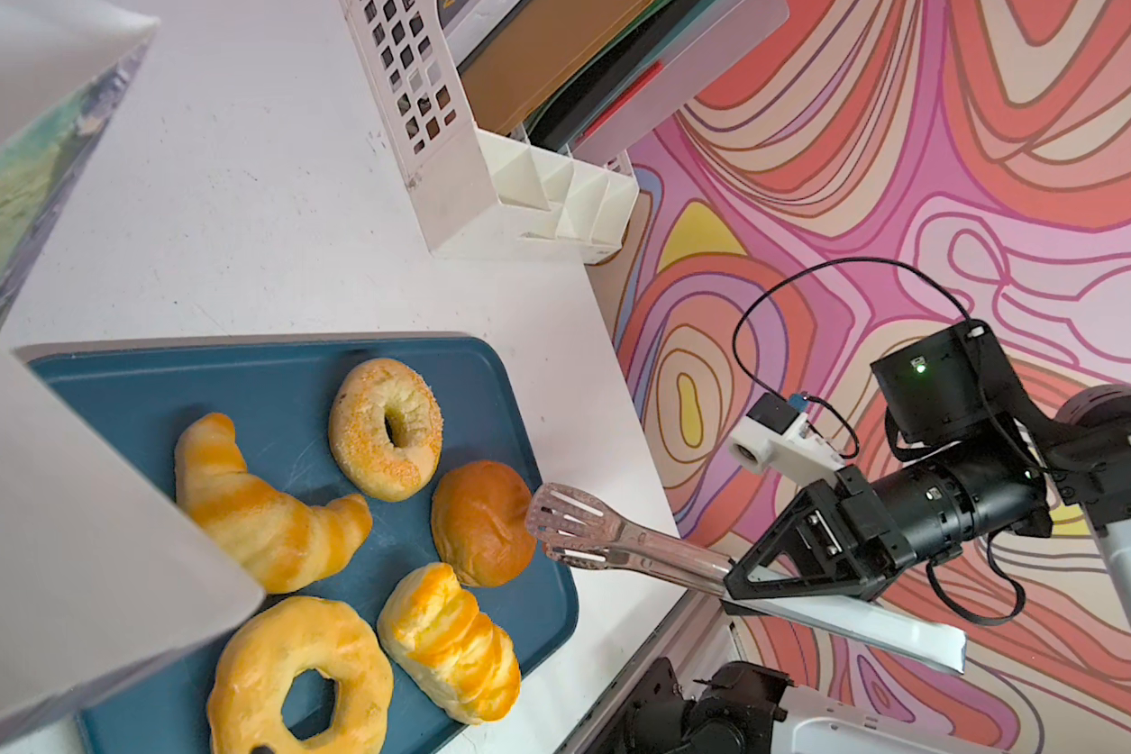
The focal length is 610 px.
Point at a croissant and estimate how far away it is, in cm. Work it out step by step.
Location: (292, 544)
Edges: (176, 462), (347, 563)
Size in pixels = sqrt((347 - 176)**2 + (563 - 462)**2) = 199 px
Physical size ~ 10.4 cm
Depth = focal length * physical size / size in pixels = 610 * 10.4 / 199 = 31.9 cm
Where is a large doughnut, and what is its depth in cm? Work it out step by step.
Location: (310, 634)
Edges: (222, 653), (380, 748)
Size in pixels = sqrt((380 - 222)**2 + (748 - 653)**2) = 184 px
Physical size ~ 10.0 cm
Depth = focal length * physical size / size in pixels = 610 * 10.0 / 184 = 33.2 cm
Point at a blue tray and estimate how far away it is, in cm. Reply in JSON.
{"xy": [148, 390], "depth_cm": 32.8}
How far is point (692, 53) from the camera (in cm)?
53.5
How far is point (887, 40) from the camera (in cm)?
61.5
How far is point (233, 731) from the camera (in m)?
0.295
